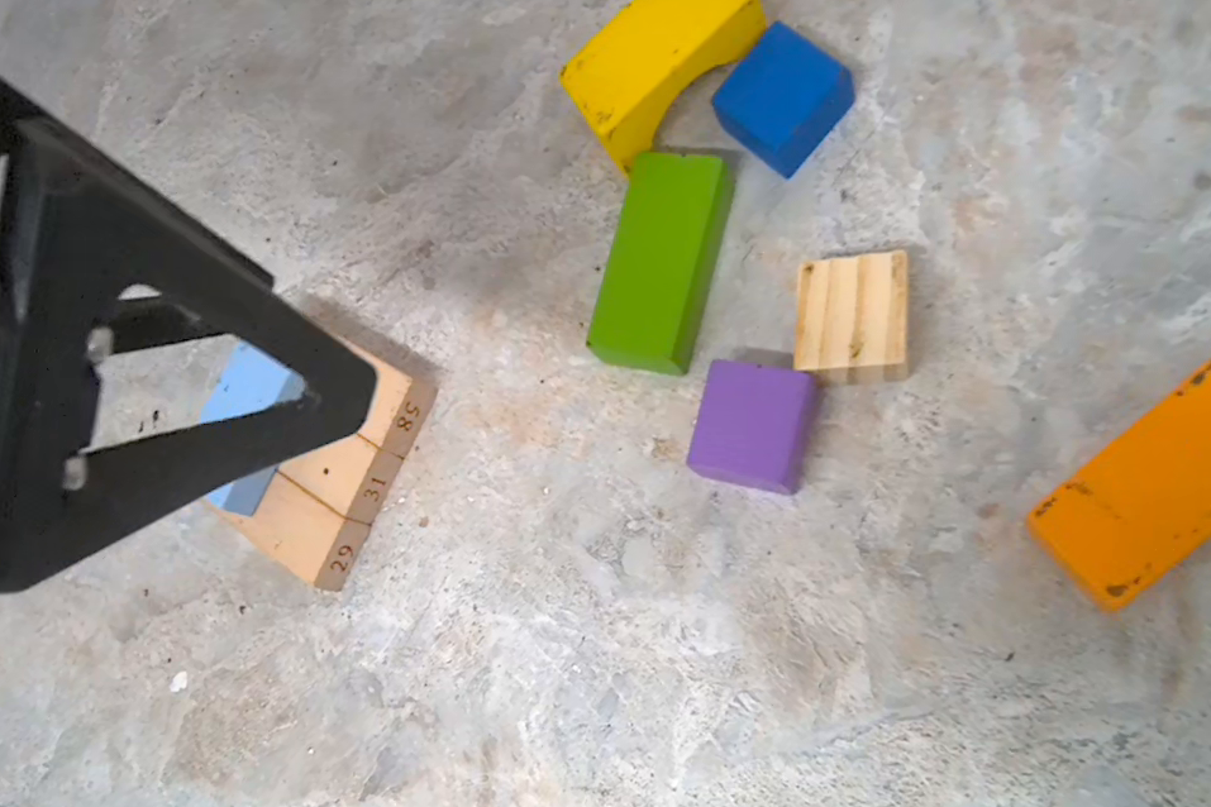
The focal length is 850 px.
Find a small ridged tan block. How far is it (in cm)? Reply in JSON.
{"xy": [857, 292], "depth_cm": 23.1}
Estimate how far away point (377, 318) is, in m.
0.313
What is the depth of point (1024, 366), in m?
0.225
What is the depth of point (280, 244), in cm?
33.8
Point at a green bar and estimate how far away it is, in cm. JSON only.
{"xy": [662, 261], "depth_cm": 25.5}
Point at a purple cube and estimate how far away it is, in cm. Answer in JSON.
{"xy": [756, 402], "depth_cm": 23.6}
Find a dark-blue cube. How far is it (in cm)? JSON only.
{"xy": [781, 103], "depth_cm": 24.8}
